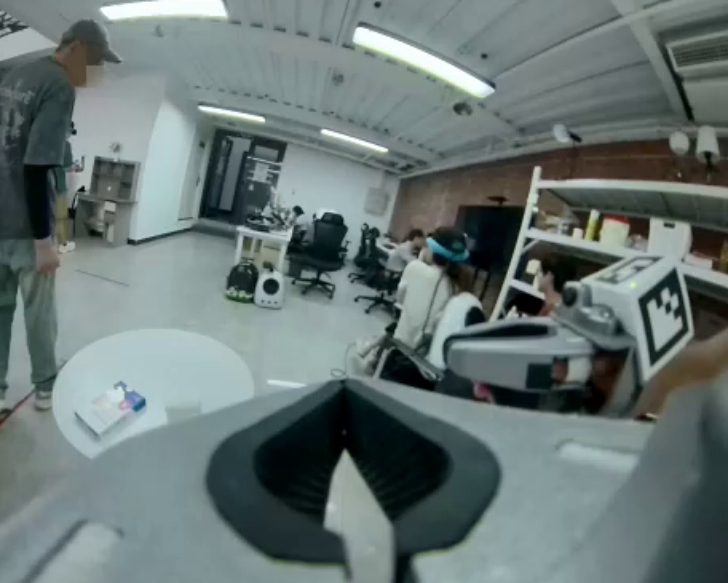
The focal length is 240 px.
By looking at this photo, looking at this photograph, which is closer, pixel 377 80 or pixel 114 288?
pixel 114 288

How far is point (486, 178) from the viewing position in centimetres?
320.2

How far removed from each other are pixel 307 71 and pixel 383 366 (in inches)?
140.39

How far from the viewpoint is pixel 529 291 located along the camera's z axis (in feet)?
6.151

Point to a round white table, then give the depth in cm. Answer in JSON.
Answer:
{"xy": [173, 364], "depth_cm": 57.2}

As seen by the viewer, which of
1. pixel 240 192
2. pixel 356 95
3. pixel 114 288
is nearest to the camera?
pixel 114 288

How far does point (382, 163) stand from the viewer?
16.226 ft

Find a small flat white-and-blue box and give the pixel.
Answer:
(110, 406)

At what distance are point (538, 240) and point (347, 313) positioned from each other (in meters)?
2.318

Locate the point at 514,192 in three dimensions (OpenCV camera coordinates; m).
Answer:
(1.963, -1.202, 2.710)

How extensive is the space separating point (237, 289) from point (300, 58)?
297.1cm

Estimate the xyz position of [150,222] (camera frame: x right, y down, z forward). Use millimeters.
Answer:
(-3571, -1078, 3006)

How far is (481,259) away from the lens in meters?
2.676

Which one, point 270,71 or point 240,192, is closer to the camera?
point 270,71

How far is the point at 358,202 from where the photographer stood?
16.820 feet

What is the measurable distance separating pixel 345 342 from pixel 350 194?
12.127ft

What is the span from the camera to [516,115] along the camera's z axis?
7.500 ft

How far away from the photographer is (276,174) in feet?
15.436

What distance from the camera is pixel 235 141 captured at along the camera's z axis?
14.479 feet
